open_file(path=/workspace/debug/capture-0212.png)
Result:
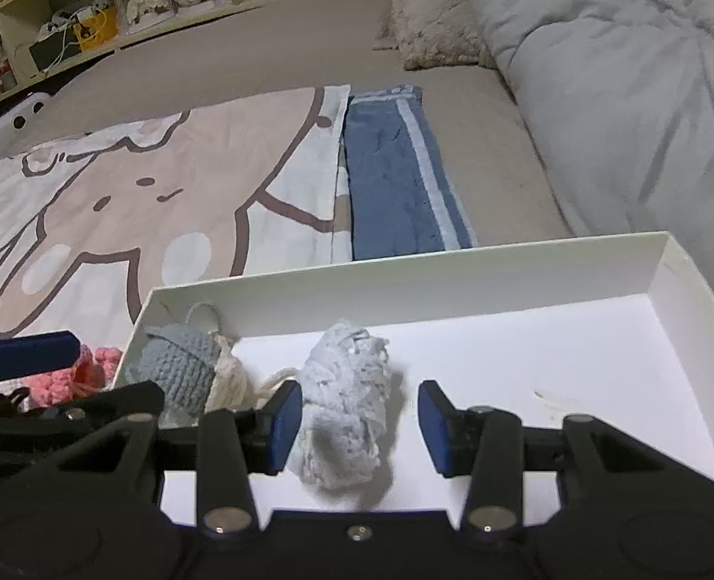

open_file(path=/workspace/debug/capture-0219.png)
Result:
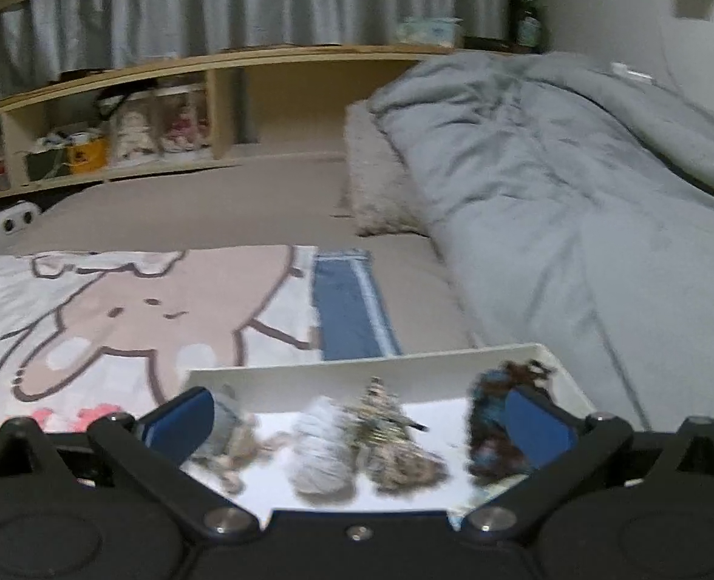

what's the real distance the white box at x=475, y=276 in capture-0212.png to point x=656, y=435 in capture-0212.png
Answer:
Roughly 135 mm.
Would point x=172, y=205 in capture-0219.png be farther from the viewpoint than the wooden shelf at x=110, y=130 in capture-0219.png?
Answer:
No.
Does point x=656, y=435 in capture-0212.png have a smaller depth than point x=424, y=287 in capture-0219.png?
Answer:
Yes.
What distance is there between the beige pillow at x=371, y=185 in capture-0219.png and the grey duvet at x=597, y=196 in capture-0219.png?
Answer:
Roughly 430 mm.
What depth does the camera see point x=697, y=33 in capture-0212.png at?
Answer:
Roughly 267 mm.
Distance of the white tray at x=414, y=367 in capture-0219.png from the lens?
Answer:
Roughly 379 mm.
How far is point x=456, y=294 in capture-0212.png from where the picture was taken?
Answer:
Roughly 251 mm.
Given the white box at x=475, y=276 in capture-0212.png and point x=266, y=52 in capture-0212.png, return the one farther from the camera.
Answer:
Point x=266, y=52 in capture-0212.png.
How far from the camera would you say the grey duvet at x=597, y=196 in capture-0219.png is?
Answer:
Roughly 481 mm.
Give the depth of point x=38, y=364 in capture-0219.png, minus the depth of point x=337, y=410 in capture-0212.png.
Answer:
232 mm.
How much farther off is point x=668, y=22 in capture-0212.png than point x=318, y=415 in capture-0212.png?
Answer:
Roughly 111 mm.
